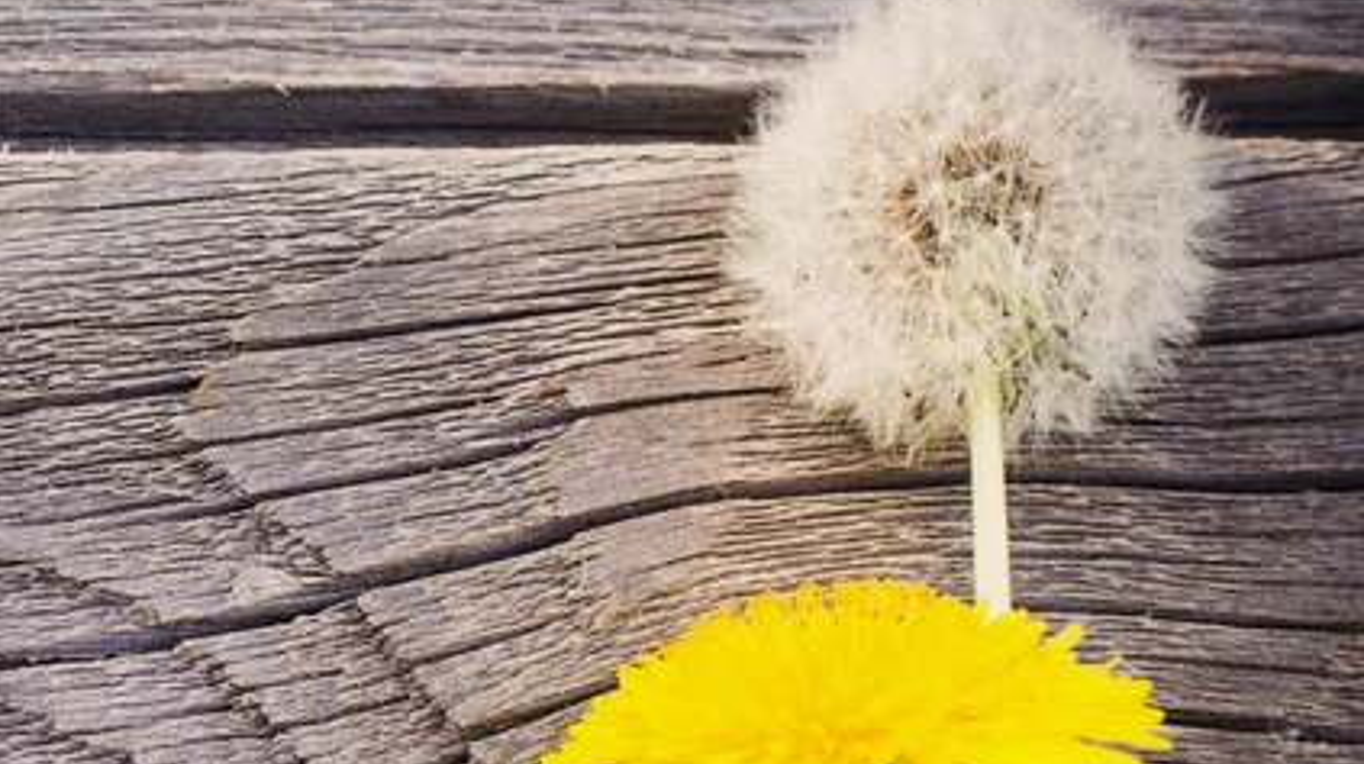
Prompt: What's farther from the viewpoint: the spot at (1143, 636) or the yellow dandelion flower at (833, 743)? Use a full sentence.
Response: Looking at the spot at (1143, 636) and the yellow dandelion flower at (833, 743), the one further back is the spot at (1143, 636).

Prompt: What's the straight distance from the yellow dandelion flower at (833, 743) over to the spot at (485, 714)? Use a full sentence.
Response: Taking depth into account, the yellow dandelion flower at (833, 743) and the spot at (485, 714) are 43mm apart.

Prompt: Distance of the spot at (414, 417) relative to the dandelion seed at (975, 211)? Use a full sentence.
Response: The distance separating the dandelion seed at (975, 211) and the spot at (414, 417) is roughly 53mm.

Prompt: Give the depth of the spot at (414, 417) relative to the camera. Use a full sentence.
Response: The distance from the camera to the spot at (414, 417) is 225mm.

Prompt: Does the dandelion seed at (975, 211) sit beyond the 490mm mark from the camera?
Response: No

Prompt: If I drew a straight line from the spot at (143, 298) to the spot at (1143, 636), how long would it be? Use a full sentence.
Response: Taking depth into account, the spot at (143, 298) and the spot at (1143, 636) are 98mm apart.

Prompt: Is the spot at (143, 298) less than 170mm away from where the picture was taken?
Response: No

